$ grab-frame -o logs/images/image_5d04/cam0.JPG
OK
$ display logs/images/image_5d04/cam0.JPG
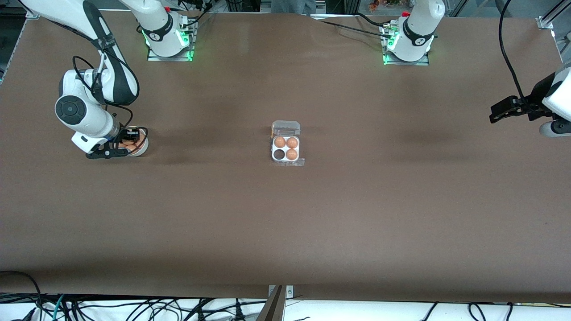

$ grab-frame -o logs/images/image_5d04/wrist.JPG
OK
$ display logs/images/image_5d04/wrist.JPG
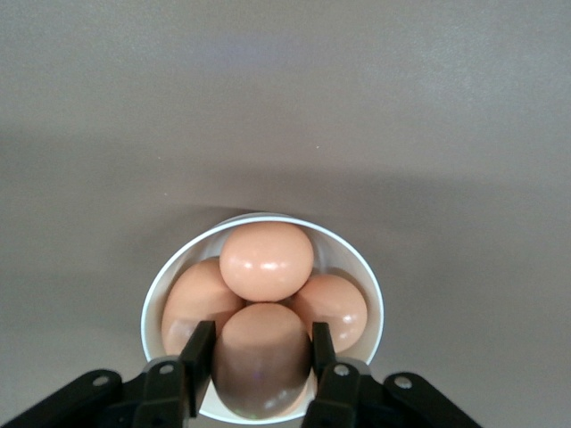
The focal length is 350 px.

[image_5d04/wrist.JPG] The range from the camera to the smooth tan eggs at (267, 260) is 15.3 cm.
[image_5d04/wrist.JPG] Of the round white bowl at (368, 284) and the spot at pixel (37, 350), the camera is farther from the spot at pixel (37, 350).
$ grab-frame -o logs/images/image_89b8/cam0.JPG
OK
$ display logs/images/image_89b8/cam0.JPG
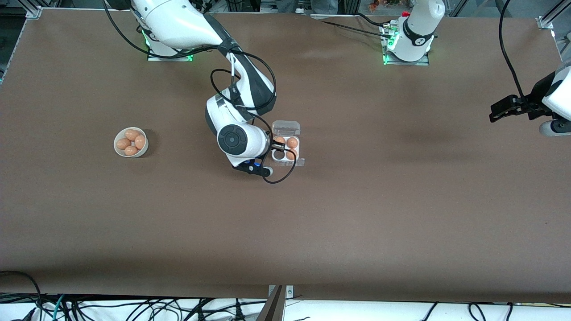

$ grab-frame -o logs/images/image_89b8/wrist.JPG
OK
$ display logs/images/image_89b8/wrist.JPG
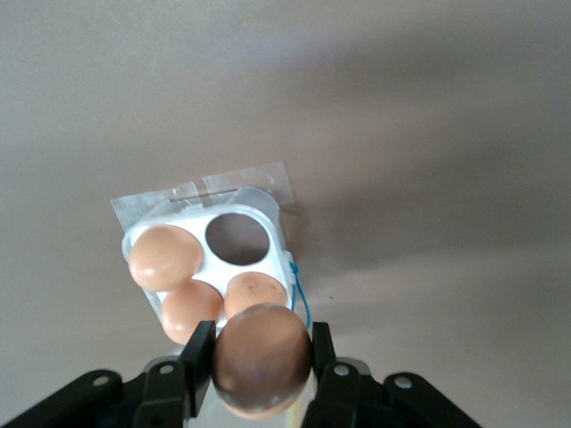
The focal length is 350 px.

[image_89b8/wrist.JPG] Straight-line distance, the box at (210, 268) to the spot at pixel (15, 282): 19.5 cm.
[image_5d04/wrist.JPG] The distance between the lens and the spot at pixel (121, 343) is 21.3 cm.
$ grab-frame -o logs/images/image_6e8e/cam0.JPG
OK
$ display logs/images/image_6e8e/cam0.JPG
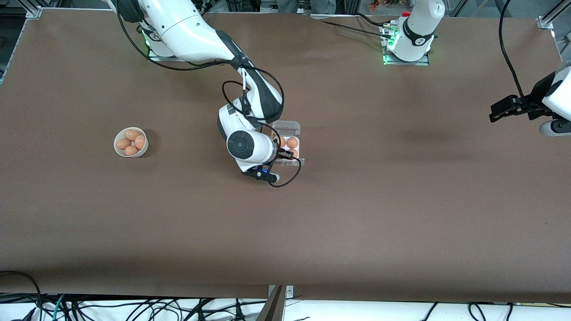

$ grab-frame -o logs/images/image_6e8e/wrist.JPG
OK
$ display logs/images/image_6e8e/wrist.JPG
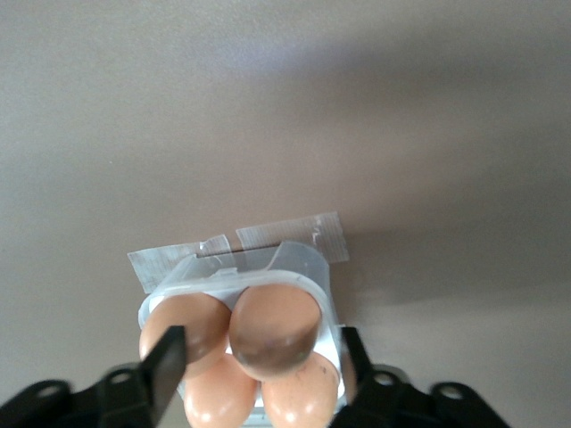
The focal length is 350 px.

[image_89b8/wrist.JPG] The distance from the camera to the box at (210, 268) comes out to 22.5 cm.
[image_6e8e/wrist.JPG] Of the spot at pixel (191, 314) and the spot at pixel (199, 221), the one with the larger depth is the spot at pixel (199, 221).
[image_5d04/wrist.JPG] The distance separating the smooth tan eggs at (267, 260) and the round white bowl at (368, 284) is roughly 5.9 cm.
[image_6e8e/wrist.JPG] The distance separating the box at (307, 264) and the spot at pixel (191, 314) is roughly 6.0 cm.
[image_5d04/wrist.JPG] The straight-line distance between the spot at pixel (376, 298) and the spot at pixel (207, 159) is 11.5 cm.
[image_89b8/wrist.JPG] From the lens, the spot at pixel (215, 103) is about 20.7 cm away.
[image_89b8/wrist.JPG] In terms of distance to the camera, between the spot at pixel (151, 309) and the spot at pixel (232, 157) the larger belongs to the spot at pixel (151, 309).
